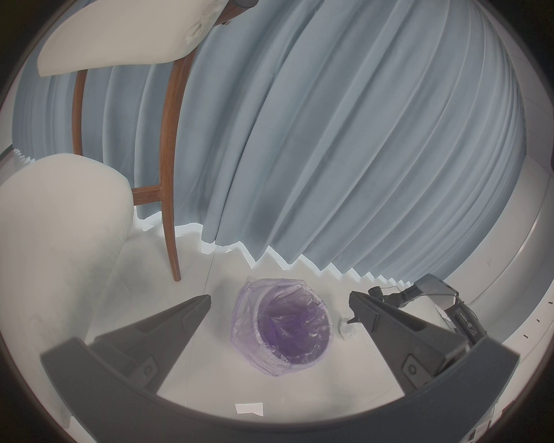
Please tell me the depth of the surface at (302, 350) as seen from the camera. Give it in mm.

282 mm

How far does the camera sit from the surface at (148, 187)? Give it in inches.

8.6 in

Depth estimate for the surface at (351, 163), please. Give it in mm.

485 mm

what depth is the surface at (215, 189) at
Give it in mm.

478 mm

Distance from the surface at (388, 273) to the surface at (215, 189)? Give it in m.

1.397 m

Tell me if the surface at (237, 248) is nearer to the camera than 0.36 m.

no

